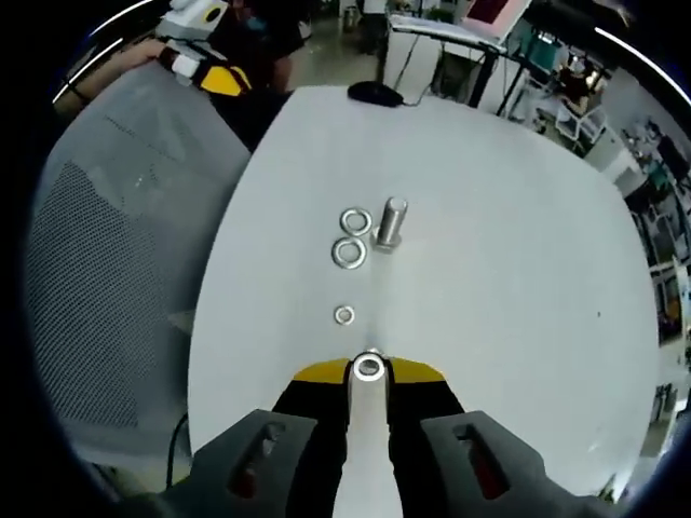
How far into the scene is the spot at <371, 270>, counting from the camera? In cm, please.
Maybe 23.4 centimeters.
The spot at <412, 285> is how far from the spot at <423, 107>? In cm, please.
About 38.2 centimeters apart.
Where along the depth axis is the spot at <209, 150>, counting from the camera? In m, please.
About 0.233 meters.
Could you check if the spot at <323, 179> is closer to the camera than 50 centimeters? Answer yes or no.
yes
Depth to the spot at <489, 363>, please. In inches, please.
Estimated at 7.8 inches.
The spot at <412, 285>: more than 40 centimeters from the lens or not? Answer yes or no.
no
